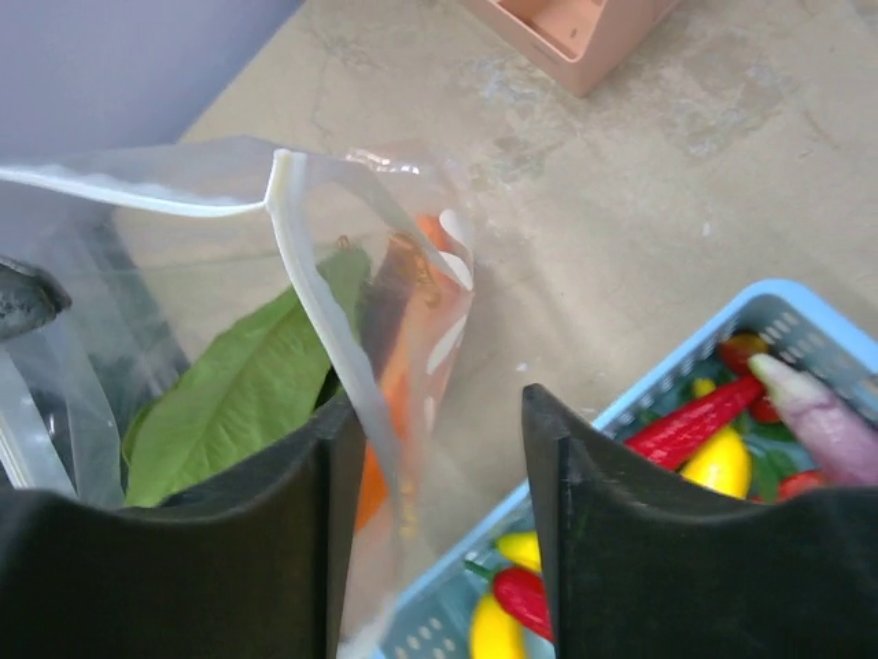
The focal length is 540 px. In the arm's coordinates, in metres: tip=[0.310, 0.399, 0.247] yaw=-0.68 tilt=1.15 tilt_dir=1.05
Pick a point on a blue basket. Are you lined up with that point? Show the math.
Blue basket: at (800, 326)
Spot straight below the gripper: (566, 434)
Gap right in the picture ≈ 0.127 m
Gap up in the picture ≈ 0.045 m
Picture right, in the arm's axes = (cos(yaw), sin(yaw)) = (cos(-0.68), sin(-0.68)) = (0.778, -0.629)
Picture up, in the arm's axes = (-sin(yaw), cos(yaw)) = (0.629, 0.778)
Move = gap right × picture right + gap up × picture up = 0.127 × (0.778, -0.629) + 0.045 × (0.629, 0.778) = (0.127, -0.045) m
Goal = tip + move = (0.310, 0.399) + (0.127, -0.045) = (0.437, 0.354) m
Length of the move = √(0.127² + (-0.045)²) = 0.135 m
Lined up (within 0.02 m)? 0.135 ≥ 0.02, so no
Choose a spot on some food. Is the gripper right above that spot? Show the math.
Food: at (840, 440)
Spot straight below the gripper: (566, 434)
Gap right in the picture ≈ 0.143 m
Gap up in the picture ≈ -0.009 m
Picture right, in the arm's axes = (cos(yaw), sin(yaw)) = (cos(-0.68), sin(-0.68)) = (0.778, -0.629)
Picture up, in the arm's axes = (-sin(yaw), cos(yaw)) = (0.629, 0.778)
Move = gap right × picture right + gap up × picture up = 0.143 × (0.778, -0.629) + (-0.009) × (0.629, 0.778) = (0.106, -0.097) m
Goal = tip + move = (0.310, 0.399) + (0.106, -0.097) = (0.416, 0.302) m
Length of the move = √(0.106² + (-0.097)²) = 0.144 m
Lined up (within 0.02 m)? 0.144 ≥ 0.02, so no
